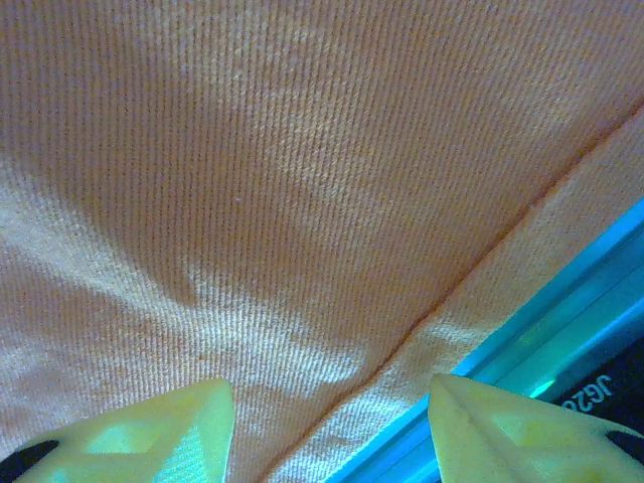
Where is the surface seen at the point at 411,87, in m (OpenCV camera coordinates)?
(0.016, -0.029, 0.074)

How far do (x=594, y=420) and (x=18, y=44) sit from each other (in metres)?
0.118

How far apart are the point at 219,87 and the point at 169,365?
0.072 meters

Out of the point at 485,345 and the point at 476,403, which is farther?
the point at 485,345

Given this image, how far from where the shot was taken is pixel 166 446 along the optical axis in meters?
0.062

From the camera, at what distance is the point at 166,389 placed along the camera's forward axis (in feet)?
0.351

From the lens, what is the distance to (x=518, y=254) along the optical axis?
93 millimetres

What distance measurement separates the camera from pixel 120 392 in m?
0.107

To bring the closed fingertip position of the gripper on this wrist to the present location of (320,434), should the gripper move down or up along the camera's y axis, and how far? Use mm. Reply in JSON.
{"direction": "down", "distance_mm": 21}

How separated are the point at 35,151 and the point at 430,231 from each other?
0.082m

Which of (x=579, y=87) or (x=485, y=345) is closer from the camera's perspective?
(x=579, y=87)

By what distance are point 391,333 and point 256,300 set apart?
37 millimetres

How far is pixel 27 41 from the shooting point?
0.215 ft

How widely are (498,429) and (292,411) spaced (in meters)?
0.064

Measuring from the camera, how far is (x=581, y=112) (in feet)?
0.257

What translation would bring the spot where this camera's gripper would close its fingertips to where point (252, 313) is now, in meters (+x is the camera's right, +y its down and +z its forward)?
(-0.019, -0.019, 0.002)

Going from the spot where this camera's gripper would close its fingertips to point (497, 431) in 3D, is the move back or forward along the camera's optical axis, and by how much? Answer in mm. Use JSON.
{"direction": "back", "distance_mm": 28}

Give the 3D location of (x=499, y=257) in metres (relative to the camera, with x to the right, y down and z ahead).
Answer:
(0.042, 0.004, 0.093)

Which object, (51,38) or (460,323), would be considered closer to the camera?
(51,38)

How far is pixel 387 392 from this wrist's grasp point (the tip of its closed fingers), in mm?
26

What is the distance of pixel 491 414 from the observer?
70 mm

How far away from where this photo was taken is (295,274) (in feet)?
0.297

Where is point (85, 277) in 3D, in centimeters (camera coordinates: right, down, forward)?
(-5.5, 0.8, 8.8)

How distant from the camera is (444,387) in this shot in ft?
0.271
